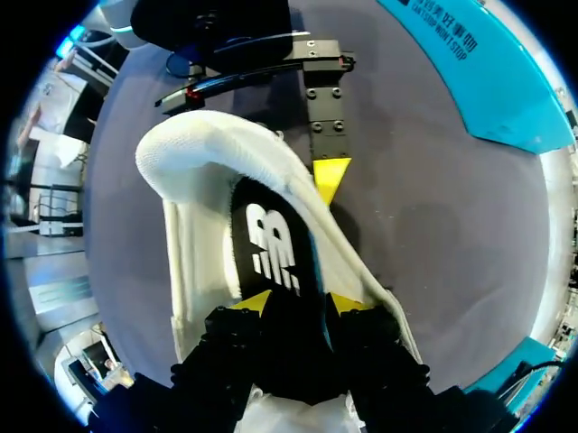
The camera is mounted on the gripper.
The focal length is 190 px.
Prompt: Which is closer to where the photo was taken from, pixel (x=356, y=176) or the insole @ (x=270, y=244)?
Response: The insole @ (x=270, y=244).

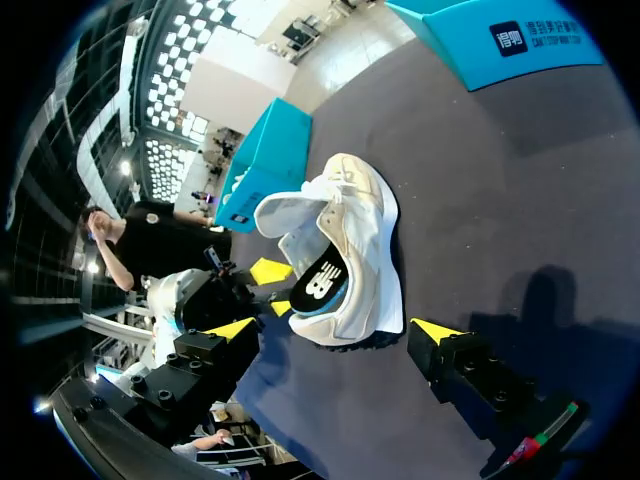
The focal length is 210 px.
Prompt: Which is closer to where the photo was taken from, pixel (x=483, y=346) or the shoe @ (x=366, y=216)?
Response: Pixel (x=483, y=346).

